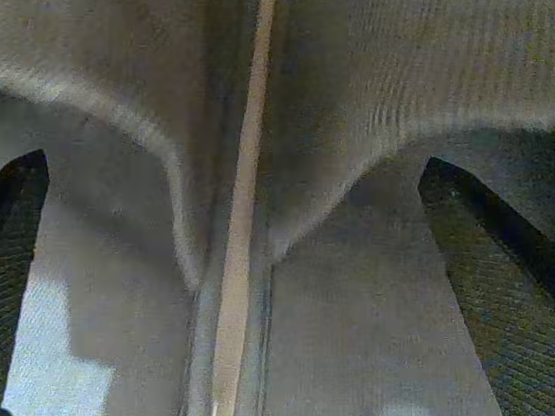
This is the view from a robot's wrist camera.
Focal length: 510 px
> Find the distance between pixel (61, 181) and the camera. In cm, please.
13.8
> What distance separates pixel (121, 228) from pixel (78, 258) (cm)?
1.5
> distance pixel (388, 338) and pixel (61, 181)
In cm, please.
10.4
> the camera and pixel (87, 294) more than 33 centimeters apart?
No
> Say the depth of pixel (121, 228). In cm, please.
14.5
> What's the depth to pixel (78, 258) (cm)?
14.1
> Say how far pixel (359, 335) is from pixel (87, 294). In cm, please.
7.9
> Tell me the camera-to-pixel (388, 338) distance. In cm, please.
15.1
